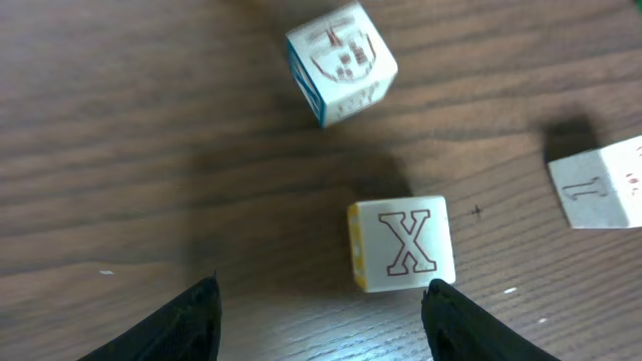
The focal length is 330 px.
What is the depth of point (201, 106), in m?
0.143
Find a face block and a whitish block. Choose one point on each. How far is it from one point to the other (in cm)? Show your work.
Face block: at (596, 175), depth ≈ 12.1 cm
Whitish block: at (399, 232), depth ≈ 10.7 cm
Difference in the image plane ≈ 7.9 cm
Depth difference = 12.1 - 10.7 = 1.4 cm
Straight-line distance = sqrt(difference in the image plane^2 + depth difference^2) = sqrt(7.9^2 + 1.4^2) = 8.0 cm
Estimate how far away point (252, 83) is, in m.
0.145
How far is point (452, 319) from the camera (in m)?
0.076
